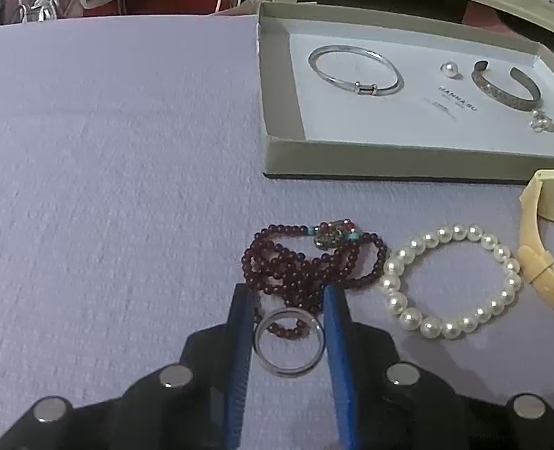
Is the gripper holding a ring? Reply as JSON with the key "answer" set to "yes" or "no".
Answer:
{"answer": "yes"}
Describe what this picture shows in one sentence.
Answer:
A gripper holds a thin silver ring above a pale purple surface, with a dark red beaded piece, a pearl bracelet and an open box of jewellery nearby.
Compare the lilac-covered counter located at (20, 194) with the point at (461, 378): which one is closer to the camera?
Answer:
point at (461, 378)
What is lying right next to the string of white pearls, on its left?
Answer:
A dark red beaded piece of jewellery
From where this photo was taken, how far away is the cuff located at (506, 85)? I need it in centimetres. A rough figure will do. Just the number.
Answer:
32
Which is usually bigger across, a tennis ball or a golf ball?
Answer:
A tennis ball
